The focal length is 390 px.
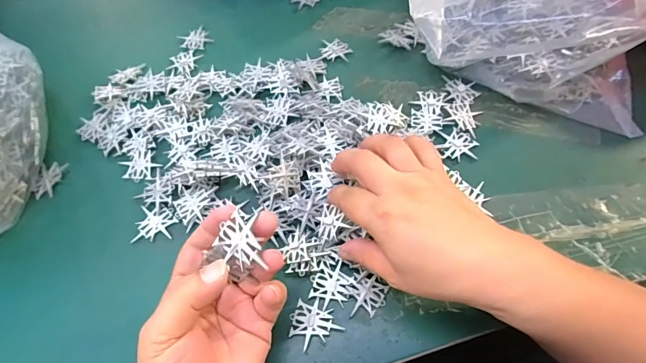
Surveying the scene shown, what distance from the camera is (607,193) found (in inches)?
13.21

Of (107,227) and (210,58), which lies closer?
(107,227)

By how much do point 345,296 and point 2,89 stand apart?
0.341 meters

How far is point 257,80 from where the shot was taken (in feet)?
1.294

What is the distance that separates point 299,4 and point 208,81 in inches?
5.87

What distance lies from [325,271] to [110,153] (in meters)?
0.237

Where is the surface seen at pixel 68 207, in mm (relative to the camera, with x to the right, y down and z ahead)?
(-233, 24, 356)

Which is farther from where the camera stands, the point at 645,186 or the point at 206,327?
the point at 645,186

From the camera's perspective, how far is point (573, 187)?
339mm

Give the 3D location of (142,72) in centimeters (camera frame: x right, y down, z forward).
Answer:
(-19.4, -11.7, 41.9)

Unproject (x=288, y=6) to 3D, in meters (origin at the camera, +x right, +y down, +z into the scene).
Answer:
(-0.041, -0.207, 0.462)

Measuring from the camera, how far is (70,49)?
0.440 meters

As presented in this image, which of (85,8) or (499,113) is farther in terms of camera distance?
(85,8)

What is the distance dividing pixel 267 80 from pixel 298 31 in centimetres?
8.7

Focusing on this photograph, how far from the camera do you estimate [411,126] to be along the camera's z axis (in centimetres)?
37.0

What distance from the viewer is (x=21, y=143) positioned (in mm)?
353

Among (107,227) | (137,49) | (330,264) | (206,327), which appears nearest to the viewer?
(206,327)

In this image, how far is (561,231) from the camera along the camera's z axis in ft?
1.049

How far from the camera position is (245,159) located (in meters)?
0.348

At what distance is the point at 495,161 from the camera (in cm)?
35.1

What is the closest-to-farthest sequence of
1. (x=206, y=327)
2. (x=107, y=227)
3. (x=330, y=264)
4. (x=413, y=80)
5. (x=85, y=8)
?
(x=206, y=327) < (x=330, y=264) < (x=107, y=227) < (x=413, y=80) < (x=85, y=8)

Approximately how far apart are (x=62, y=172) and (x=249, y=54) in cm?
22.0

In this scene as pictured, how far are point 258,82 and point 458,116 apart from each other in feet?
0.647
